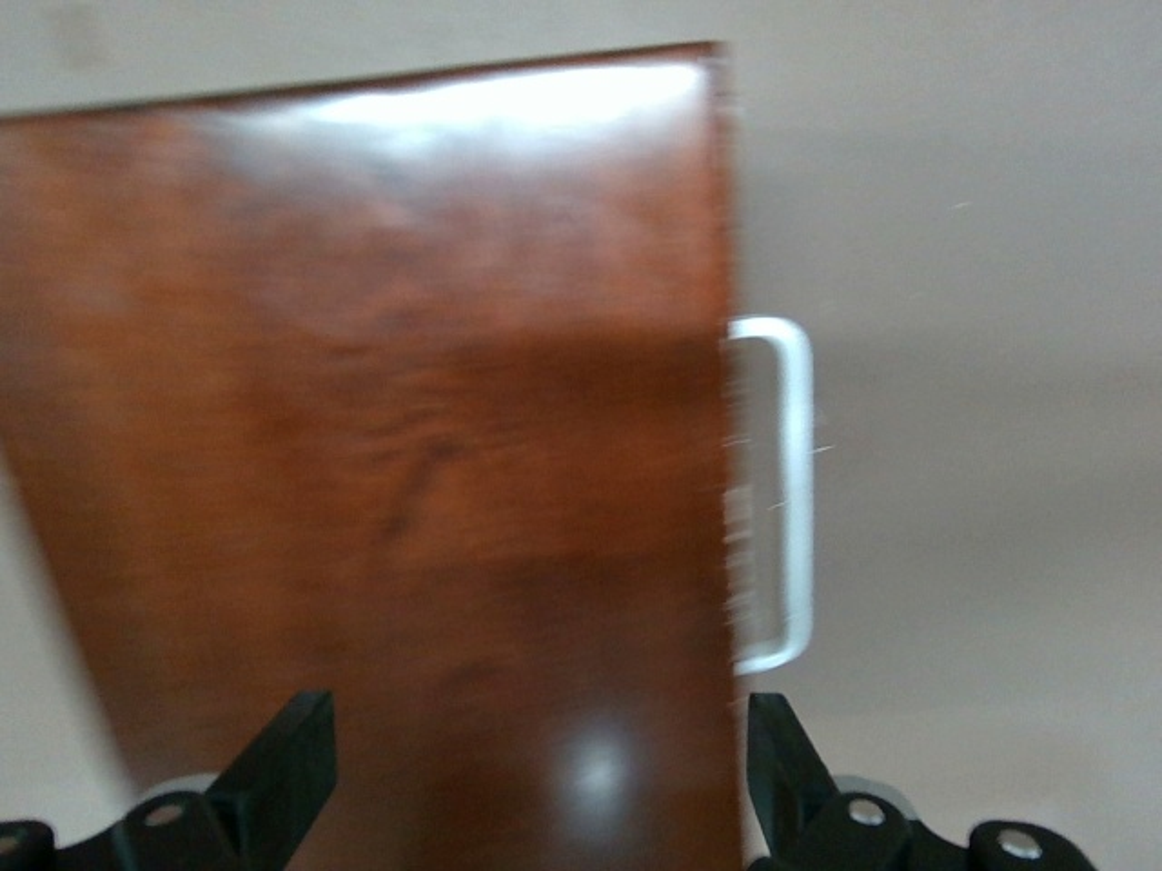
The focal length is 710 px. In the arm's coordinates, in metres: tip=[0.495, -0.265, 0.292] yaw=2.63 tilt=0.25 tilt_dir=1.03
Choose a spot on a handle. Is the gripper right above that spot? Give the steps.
Handle: pixel (781, 334)
Where the gripper would land: (559, 531)
Error right in the picture ≈ 0.131 m
Error up in the picture ≈ 0.029 m
Picture right, in the arm's axes = (cos(yaw), sin(yaw)) = (cos(2.63), sin(2.63)) = (-0.872, 0.490)
Picture up, in the arm's axes = (-sin(yaw), cos(yaw)) = (-0.490, -0.872)
Move = error right × picture right + error up × picture up = 0.131 × (-0.872, 0.490) + 0.029 × (-0.490, -0.872) = (-0.128, 0.039) m
Goal = tip + move = (0.495, -0.265) + (-0.128, 0.039) = (0.367, -0.226) m
Length of the move = √((-0.128)² + 0.039²) = 0.134 m
Lined up (within 0.02 m)? 0.134 ≥ 0.02, so no
